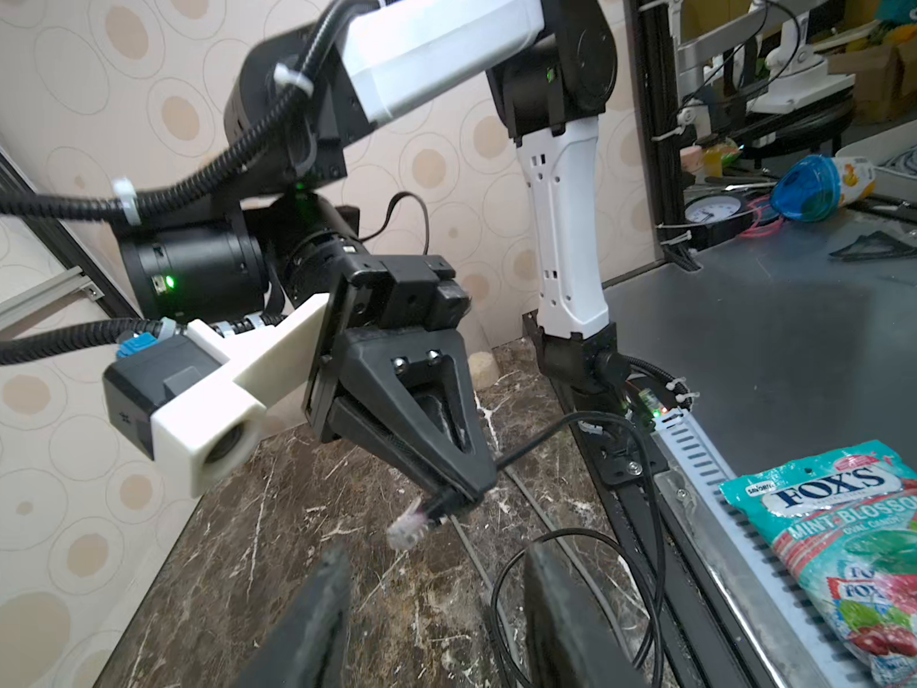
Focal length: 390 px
Input: In 'the green lamp at <168, 281> is ___ the camera than the white bracket at <202, 417>', which phrase, closer to or farther from, would make the sentence wrong?
Output: closer to
Input: To set a sponge in the same half of the image as the white bracket at <202, 417>, should the robot put it in the right or left half?
Output: left
